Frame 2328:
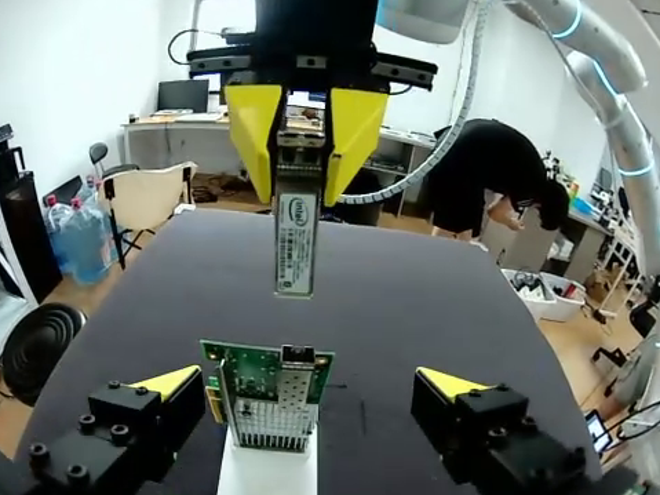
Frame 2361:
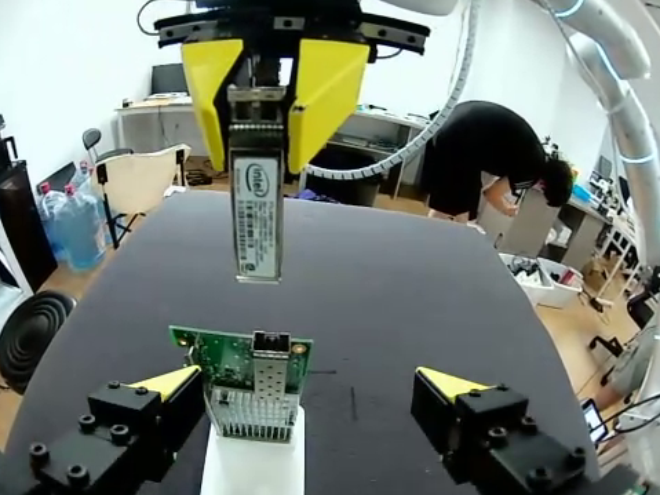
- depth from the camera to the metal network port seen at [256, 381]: 0.13 metres
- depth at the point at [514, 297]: 0.42 metres
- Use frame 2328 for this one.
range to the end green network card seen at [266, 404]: 0.15 metres
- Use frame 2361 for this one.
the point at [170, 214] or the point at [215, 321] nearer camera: the point at [215, 321]
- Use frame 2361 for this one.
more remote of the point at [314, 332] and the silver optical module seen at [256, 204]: the point at [314, 332]
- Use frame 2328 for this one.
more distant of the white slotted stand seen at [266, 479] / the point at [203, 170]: the point at [203, 170]
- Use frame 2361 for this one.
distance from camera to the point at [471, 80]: 2.28 metres
